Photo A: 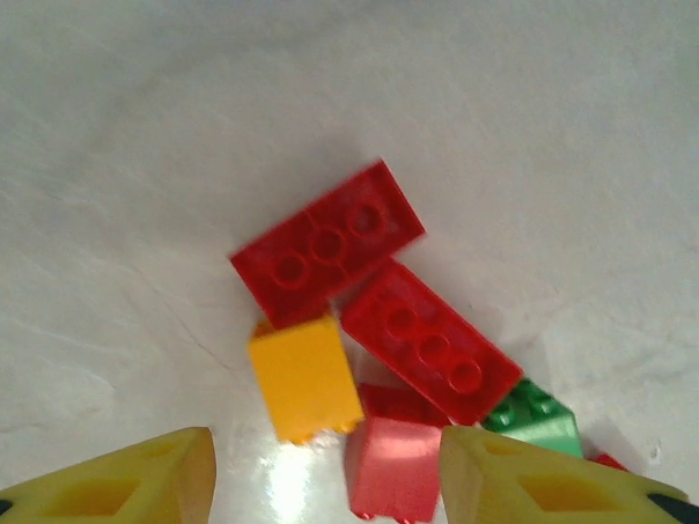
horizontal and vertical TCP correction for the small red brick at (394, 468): Right by 3 centimeters, down by 6 centimeters
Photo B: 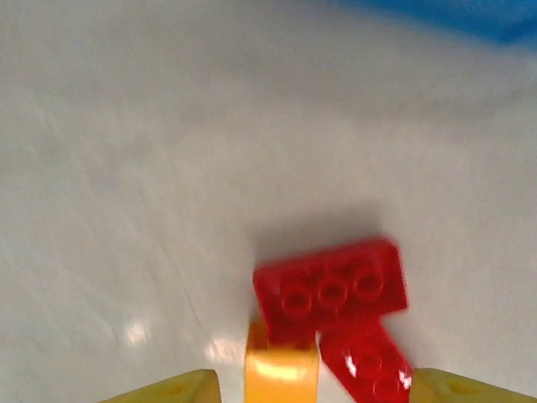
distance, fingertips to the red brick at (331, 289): 8 centimeters
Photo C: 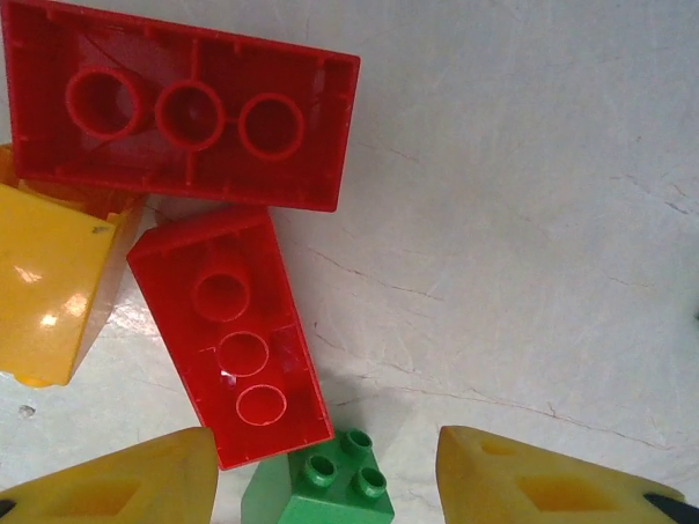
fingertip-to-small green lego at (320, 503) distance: 4 centimeters
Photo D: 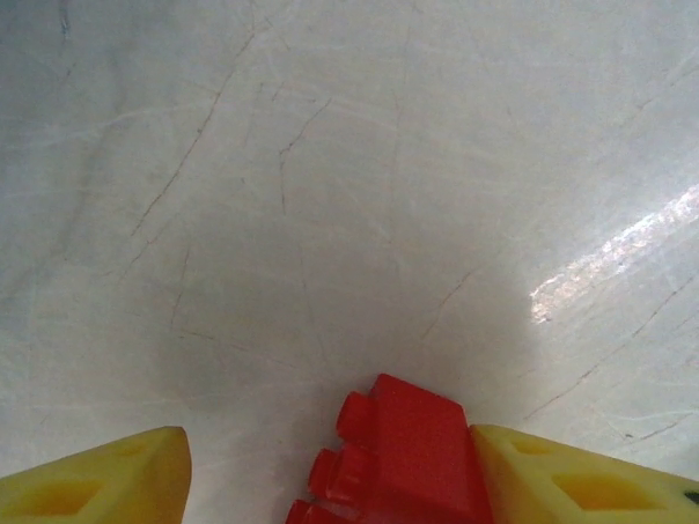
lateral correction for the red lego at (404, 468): Right
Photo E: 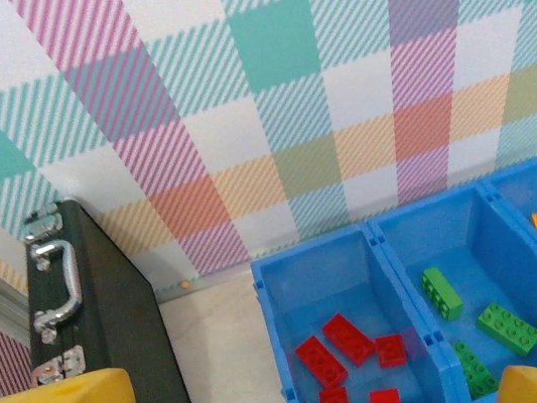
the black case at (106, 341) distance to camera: 34 centimeters
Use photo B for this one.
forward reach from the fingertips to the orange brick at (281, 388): 6 centimeters
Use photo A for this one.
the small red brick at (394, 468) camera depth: 16 centimeters
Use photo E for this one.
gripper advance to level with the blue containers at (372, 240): 36 centimeters
